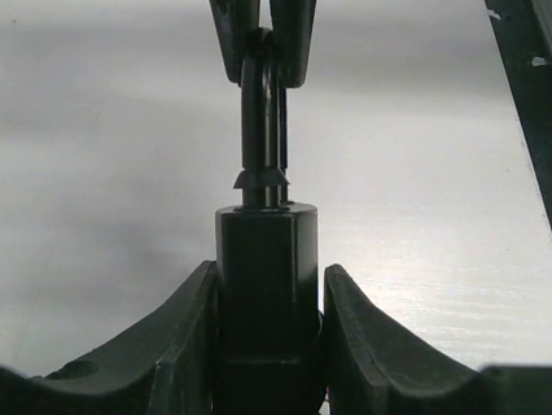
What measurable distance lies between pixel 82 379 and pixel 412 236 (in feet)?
0.488

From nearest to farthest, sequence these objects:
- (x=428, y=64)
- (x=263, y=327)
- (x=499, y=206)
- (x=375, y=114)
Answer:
(x=263, y=327), (x=499, y=206), (x=375, y=114), (x=428, y=64)

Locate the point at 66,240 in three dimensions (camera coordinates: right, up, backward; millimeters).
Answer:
(-77, -12, -187)

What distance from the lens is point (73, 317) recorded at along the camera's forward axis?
170mm

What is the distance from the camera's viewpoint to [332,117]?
227mm

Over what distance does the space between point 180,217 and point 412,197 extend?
3.65 inches

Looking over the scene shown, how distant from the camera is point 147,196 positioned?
0.199m

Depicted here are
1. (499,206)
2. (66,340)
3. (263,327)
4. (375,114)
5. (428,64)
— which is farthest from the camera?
(428,64)

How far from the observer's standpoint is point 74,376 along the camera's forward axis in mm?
70

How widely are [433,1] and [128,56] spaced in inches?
6.62

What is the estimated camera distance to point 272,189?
0.383 feet

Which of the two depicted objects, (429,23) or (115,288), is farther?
(429,23)

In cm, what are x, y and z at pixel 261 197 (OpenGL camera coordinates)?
(-0.3, 0.2, -11.6)

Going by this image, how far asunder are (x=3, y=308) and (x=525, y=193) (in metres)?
0.204

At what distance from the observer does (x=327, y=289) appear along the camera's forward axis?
130 millimetres

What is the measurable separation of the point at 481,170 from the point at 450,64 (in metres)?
0.068

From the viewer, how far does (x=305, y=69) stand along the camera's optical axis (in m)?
0.126

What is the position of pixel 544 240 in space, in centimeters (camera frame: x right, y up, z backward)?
(10.5, -1.3, -19.5)

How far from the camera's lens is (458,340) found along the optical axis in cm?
17.0

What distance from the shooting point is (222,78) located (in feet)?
0.781

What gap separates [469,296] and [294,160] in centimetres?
8.7

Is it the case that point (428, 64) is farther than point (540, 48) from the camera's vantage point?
No
